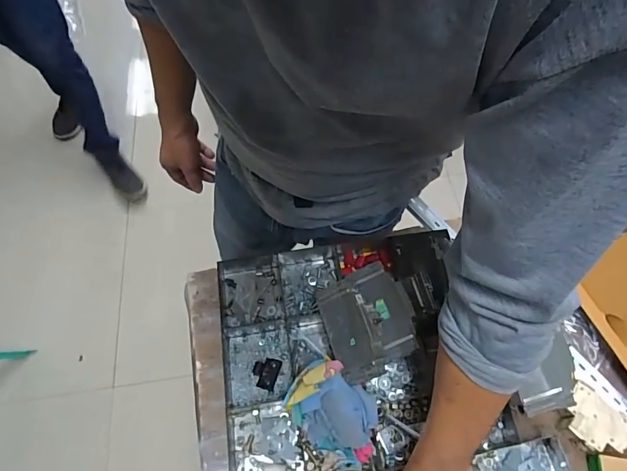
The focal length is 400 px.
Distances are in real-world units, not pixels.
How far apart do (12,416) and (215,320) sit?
982 millimetres

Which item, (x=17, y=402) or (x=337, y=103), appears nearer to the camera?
(x=337, y=103)

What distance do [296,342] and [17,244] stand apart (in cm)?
181.6

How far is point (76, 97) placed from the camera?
1379 millimetres

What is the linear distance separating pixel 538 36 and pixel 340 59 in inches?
4.27

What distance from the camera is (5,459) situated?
110.9 cm

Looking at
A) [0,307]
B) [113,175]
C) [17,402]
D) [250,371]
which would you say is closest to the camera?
[250,371]

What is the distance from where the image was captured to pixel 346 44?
0.752 feet

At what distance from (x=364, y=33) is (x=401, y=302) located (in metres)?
0.376

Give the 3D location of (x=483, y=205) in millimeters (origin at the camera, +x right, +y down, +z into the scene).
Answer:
(112, -20, 260)

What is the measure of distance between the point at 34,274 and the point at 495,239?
2098 mm

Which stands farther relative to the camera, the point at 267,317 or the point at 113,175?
the point at 113,175

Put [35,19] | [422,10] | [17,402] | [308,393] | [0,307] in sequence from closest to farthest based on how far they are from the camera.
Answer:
[422,10] → [308,393] → [35,19] → [17,402] → [0,307]

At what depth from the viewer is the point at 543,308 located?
282 millimetres

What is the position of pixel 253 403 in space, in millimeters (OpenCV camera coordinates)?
(-81, 229, 553)

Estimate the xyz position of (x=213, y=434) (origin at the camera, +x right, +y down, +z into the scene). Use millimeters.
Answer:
(-132, 262, 536)

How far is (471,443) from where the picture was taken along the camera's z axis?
14.97 inches

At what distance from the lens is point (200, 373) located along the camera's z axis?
574 mm

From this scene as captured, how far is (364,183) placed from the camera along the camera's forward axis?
46.4 cm

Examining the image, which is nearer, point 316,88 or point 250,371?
point 316,88

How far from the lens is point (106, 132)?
1.428 metres

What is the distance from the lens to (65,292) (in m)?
1.865

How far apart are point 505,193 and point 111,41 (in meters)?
2.396
